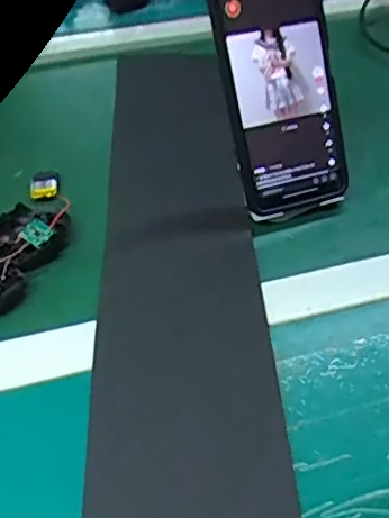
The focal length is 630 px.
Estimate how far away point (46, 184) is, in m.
0.51
